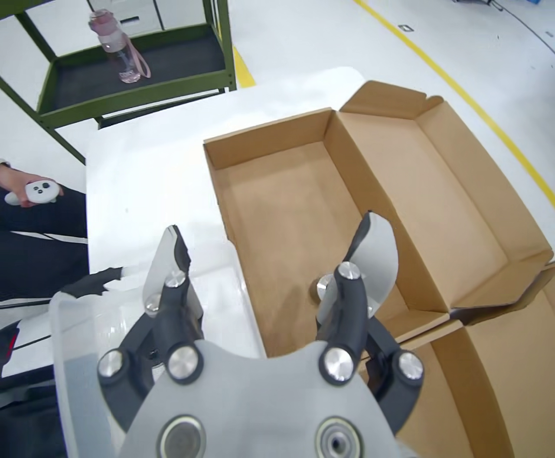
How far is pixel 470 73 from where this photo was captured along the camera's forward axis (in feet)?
4.82

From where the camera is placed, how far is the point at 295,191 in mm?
342

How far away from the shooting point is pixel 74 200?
0.55 metres

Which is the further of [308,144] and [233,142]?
[308,144]

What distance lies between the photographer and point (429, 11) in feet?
6.17

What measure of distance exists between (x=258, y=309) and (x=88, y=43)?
8.090 feet

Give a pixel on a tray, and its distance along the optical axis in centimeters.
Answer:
[54, 330], 19.0 centimeters

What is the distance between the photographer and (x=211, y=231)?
32.5cm

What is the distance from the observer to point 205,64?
75.2 cm

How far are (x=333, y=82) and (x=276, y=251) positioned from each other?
0.39 m

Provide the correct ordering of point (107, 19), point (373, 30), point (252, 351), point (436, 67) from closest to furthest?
point (252, 351), point (107, 19), point (436, 67), point (373, 30)

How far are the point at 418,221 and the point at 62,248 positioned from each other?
774 millimetres

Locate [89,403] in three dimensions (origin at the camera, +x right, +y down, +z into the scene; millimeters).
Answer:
(-187, 190, 192)

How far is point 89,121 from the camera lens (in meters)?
1.20

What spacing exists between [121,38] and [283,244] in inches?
33.60

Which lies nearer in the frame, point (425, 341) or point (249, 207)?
point (425, 341)

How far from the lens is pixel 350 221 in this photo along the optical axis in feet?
1.06

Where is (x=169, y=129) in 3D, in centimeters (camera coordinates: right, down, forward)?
(-19.6, -17.5, 39.8)
